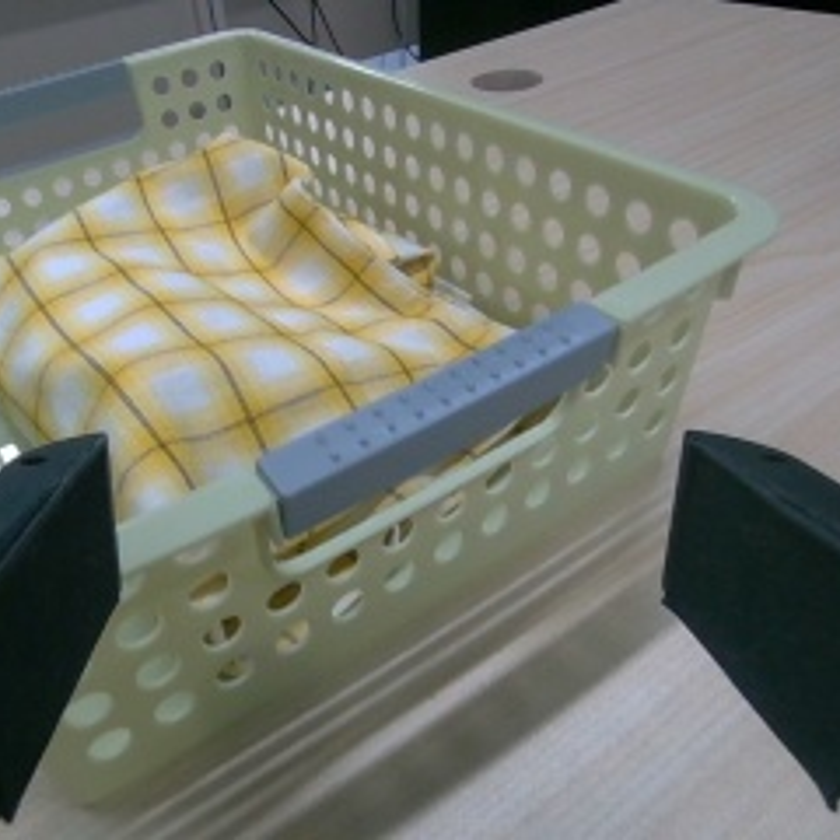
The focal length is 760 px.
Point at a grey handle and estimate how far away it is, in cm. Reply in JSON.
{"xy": [351, 460], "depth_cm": 13.0}
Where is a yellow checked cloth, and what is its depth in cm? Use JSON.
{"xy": [204, 313], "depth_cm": 24.2}
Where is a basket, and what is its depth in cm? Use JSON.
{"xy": [593, 239], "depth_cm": 23.2}
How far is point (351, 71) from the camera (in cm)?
30.5
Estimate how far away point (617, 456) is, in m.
0.214
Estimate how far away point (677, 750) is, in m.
0.168
